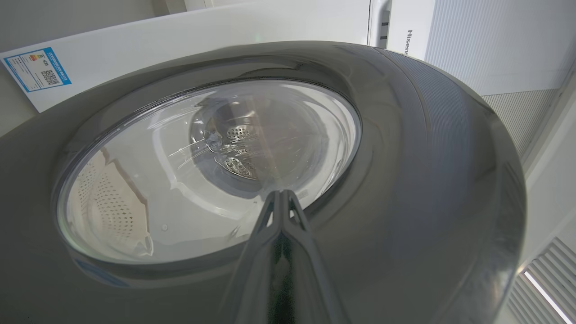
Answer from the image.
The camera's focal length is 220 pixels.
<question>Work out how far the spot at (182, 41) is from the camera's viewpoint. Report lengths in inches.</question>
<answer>14.4 inches from the camera.</answer>
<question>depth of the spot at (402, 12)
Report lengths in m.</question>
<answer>0.357 metres from the camera.</answer>
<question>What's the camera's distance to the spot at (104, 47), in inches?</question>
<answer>14.4 inches, roughly.</answer>
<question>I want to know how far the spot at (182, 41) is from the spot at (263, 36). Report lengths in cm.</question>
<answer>Roughly 13.6 centimetres in a straight line.</answer>
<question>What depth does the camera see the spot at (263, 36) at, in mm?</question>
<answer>Estimated at 370 millimetres.</answer>
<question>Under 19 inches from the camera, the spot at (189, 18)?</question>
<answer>yes</answer>
